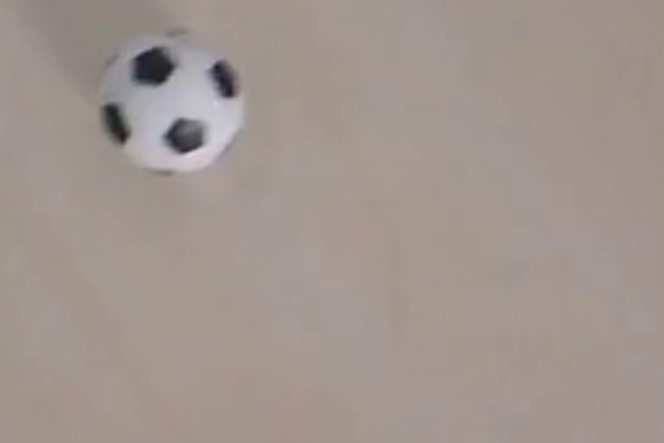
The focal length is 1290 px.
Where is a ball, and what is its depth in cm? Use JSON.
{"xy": [171, 98], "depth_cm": 29.9}
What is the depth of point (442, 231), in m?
0.323
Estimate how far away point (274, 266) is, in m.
0.321
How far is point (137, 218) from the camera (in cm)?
32.6
